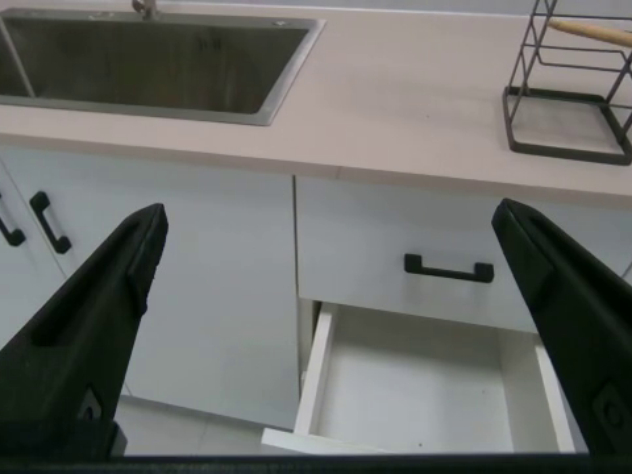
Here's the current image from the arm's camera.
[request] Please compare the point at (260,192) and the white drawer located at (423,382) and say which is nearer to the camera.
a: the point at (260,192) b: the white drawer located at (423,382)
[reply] a
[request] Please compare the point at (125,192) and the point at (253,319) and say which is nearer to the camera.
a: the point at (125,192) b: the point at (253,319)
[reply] a
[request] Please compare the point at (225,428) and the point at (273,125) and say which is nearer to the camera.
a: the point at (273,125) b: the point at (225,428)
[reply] a
